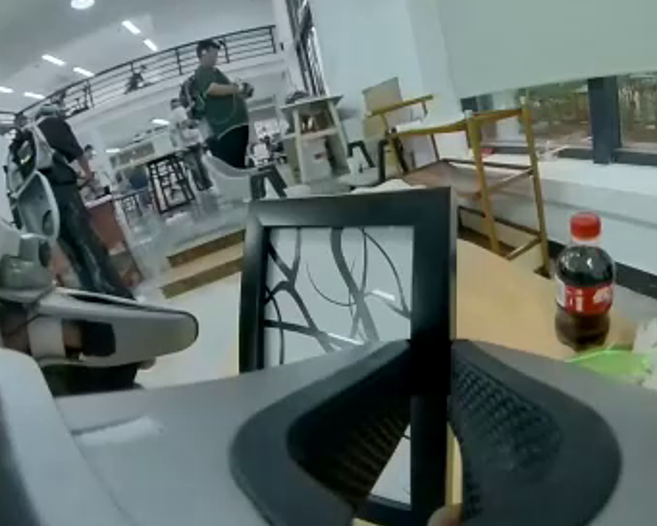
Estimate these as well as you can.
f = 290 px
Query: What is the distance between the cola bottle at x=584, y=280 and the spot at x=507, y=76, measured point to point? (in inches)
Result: 49.7 in
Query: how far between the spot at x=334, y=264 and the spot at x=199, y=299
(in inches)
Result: 76.2 in
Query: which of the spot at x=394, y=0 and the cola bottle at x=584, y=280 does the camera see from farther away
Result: The spot at x=394, y=0
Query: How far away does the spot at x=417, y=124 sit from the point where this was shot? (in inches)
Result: 41.0 in
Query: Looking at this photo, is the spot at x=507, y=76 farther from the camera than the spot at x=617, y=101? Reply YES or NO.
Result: YES
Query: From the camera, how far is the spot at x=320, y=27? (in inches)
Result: 106.9 in
